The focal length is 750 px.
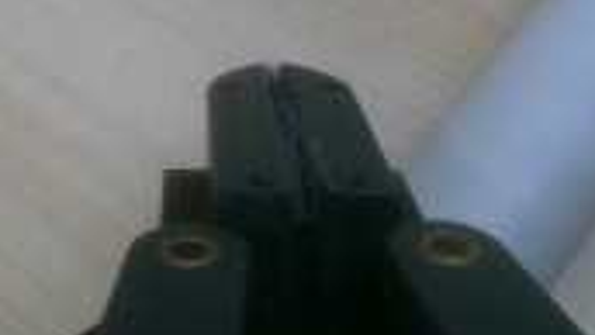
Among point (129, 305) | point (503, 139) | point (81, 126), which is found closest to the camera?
point (129, 305)

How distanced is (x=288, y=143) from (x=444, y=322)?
32mm

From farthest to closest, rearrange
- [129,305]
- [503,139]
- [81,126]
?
[81,126] > [503,139] > [129,305]

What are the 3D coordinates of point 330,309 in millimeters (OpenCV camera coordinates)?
(3, 14, 80)

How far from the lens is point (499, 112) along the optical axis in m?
0.12

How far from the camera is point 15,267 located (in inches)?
4.78

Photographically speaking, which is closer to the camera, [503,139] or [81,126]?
[503,139]

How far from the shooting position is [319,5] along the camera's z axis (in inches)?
5.41

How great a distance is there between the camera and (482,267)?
7.2 cm

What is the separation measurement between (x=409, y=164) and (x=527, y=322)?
62 millimetres

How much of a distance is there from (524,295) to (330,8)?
8.1 centimetres

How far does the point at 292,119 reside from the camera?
0.310 ft

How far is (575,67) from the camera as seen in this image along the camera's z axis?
12.6cm

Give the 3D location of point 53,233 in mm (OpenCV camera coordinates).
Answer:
(-41, 11, 123)

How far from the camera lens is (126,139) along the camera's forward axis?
0.13m

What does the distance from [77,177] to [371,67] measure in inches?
2.16

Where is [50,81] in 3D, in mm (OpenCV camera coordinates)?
(-44, -15, 130)

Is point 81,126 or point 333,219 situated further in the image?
point 81,126

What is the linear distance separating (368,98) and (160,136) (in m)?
0.04

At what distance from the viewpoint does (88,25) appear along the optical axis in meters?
0.13

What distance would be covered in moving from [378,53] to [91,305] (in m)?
0.07

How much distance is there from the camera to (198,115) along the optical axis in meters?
0.13

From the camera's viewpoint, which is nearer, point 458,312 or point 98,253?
point 458,312
